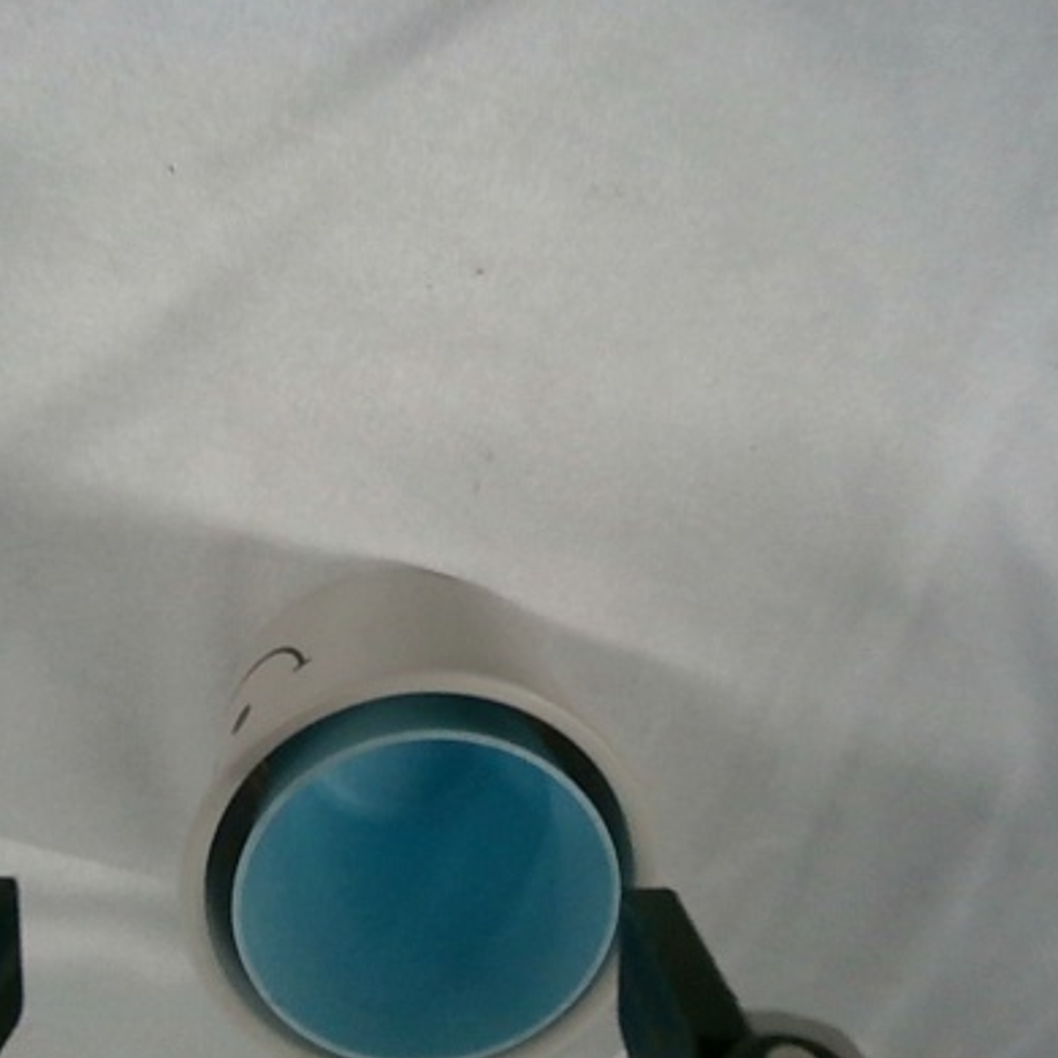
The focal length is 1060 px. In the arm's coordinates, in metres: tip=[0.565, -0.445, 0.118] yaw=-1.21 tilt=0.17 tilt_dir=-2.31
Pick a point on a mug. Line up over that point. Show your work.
Mug: pixel (326, 652)
Going straight down, the gripper lands at: (314, 668)
Error right in the image ≈ 0.003 m
Error up in the image ≈ 0.024 m
Image right, in the arm's axes = (cos(yaw), sin(yaw)) = (cos(-1.21), sin(-1.21)) = (0.353, -0.936)
Image up, in the arm's axes = (-sin(yaw), cos(yaw)) = (0.936, 0.353)
Move = error right * image right + error up * image up = 0.003 * (0.353, -0.936) + 0.024 * (0.936, 0.353) = (0.024, 0.006) m
Target = tip + move = (0.565, -0.445) + (0.024, 0.006) = (0.589, -0.439) m
Length of the move = sqrt(0.024^2 + 0.006^2) = 0.025 m
Lined up before the move (within 0.02 m)? 0.025 >= 0.02, so no
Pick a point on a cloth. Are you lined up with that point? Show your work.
Cloth: pixel (381, 204)
Going straight down, the gripper lands at: (314, 668)
Error right in the image ≈ 0.020 m
Error up in the image ≈ 0.119 m
Image right, in the arm's axes = (cos(yaw), sin(yaw)) = (cos(-1.21), sin(-1.21)) = (0.353, -0.936)
Image up, in the arm's axes = (-sin(yaw), cos(yaw)) = (0.936, 0.353)
Move = error right * image right + error up * image up = 0.020 * (0.353, -0.936) + 0.119 * (0.936, 0.353) = (0.118, 0.023) m
Target = tip + move = (0.565, -0.445) + (0.118, 0.023) = (0.683, -0.422) m
Length of the move = sqrt(0.118^2 + 0.023^2) = 0.120 m
Lined up (within 0.02 m)? 0.120 >= 0.02, so no
